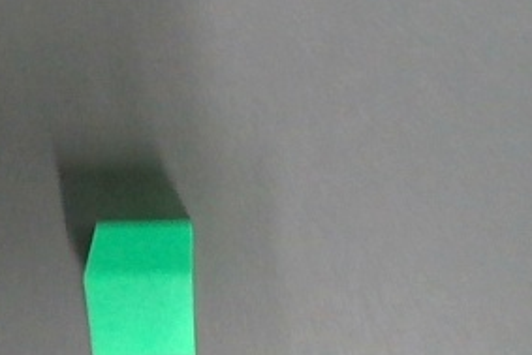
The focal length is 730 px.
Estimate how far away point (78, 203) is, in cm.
26.1
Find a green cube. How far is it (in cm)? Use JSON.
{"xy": [138, 278], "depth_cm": 23.7}
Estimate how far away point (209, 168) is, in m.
0.254
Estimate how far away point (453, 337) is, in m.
0.286
